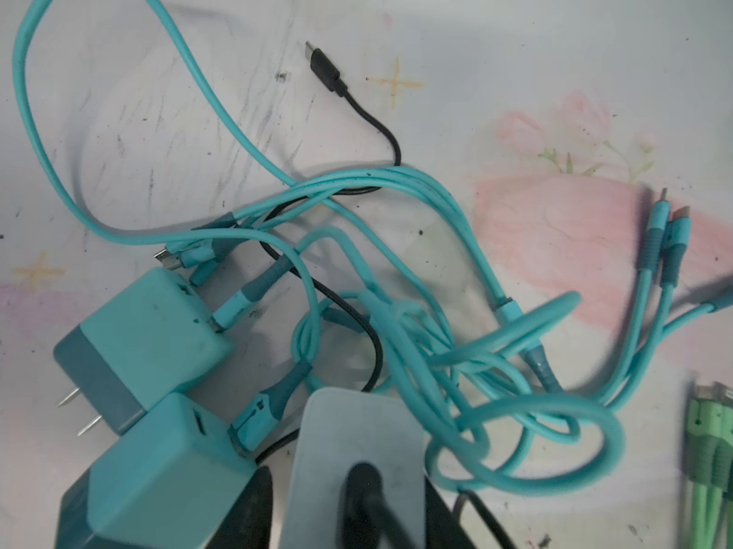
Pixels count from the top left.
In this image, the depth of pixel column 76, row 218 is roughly 14 centimeters.
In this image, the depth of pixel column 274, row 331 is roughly 13 centimeters.
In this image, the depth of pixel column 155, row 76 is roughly 16 centimeters.
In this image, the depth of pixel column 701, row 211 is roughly 17 centimeters.
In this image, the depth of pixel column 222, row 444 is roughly 10 centimeters.
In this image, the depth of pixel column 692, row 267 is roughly 16 centimeters.
